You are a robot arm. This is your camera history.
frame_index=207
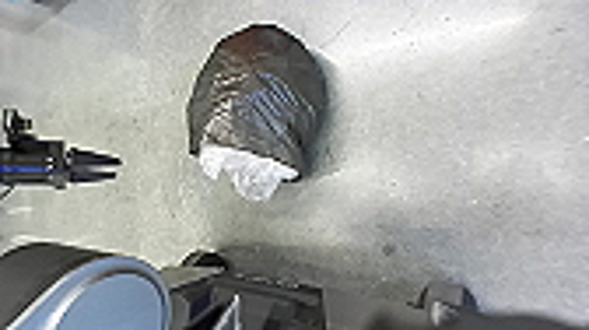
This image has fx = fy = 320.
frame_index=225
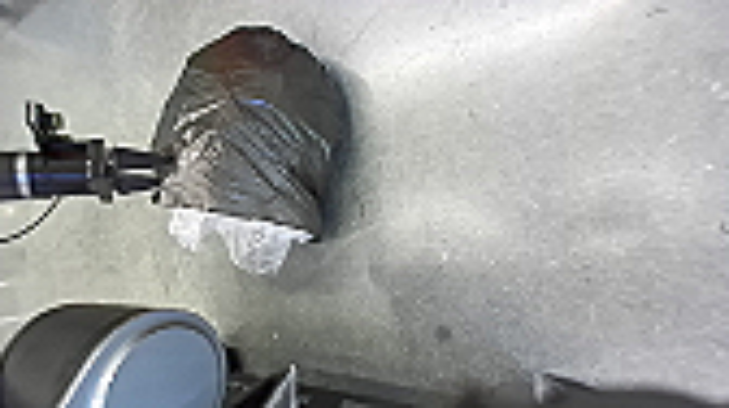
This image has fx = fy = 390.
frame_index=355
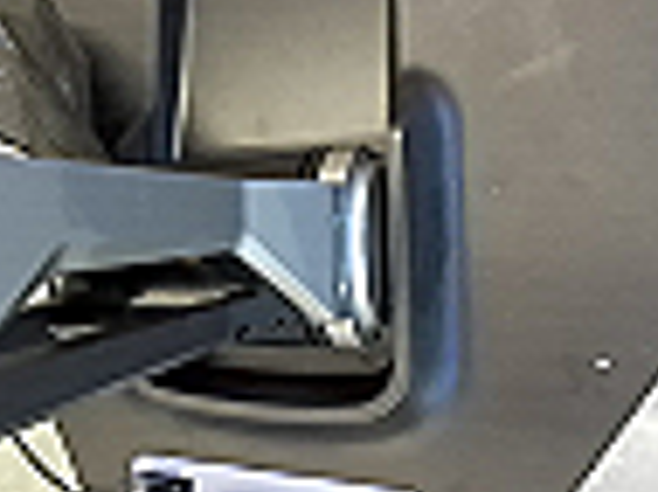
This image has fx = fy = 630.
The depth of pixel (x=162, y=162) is 48.5 cm.
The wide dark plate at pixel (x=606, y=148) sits 36.7 cm from the camera.
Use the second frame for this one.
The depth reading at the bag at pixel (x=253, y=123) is 51.0 cm.
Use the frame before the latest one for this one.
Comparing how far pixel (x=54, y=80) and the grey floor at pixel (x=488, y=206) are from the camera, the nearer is the grey floor at pixel (x=488, y=206).
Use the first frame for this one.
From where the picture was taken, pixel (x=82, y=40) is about 138.1 cm away.
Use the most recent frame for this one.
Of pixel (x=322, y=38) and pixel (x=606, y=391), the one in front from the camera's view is pixel (x=606, y=391).
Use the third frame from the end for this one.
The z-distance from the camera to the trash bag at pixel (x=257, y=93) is 58.5 cm.
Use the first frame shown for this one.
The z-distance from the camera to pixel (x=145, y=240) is 107.8 cm.
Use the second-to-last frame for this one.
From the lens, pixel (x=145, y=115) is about 96.1 cm away.
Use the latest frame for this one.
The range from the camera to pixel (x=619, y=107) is 36.8 cm.
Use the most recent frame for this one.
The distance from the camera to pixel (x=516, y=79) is 38.3 cm.
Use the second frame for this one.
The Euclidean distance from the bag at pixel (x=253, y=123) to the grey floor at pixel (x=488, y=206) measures 32.7 cm.
